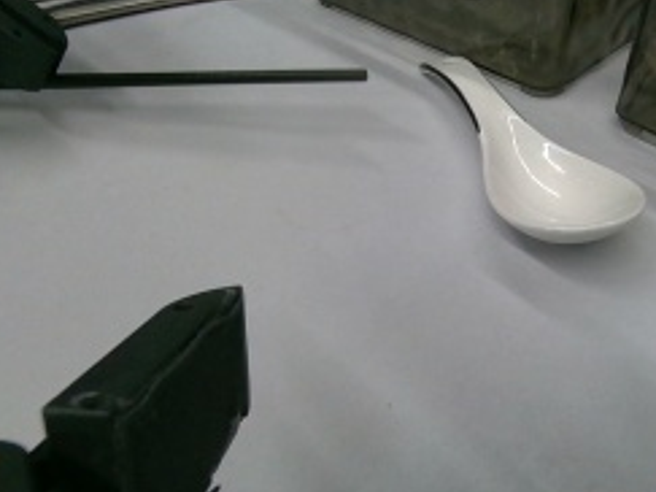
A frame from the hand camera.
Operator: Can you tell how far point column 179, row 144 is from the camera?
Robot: Close to 0.237 m.
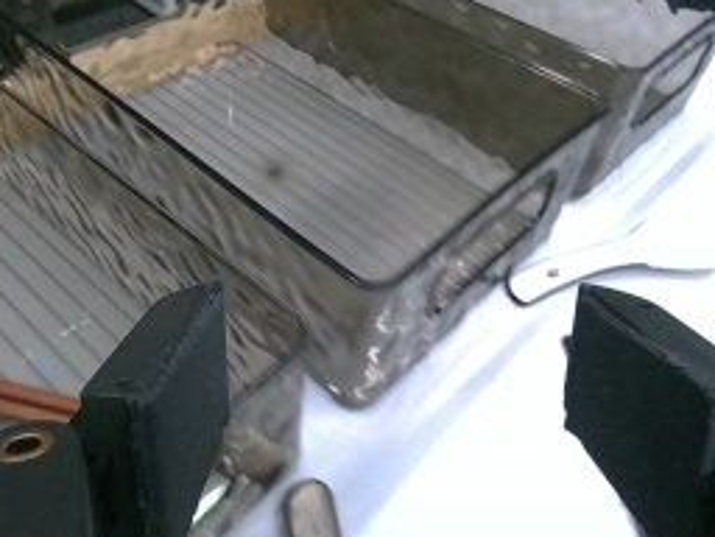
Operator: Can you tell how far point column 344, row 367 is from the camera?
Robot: Close to 0.220 m.
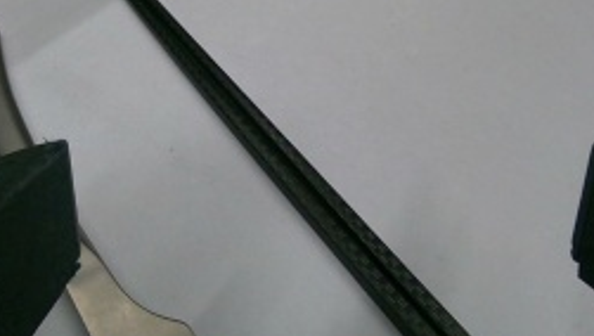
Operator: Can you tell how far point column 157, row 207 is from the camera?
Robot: Close to 0.153 m.
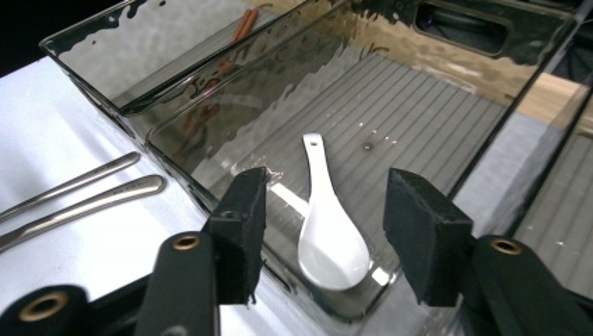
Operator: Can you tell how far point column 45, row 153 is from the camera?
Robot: Close to 0.288 m.
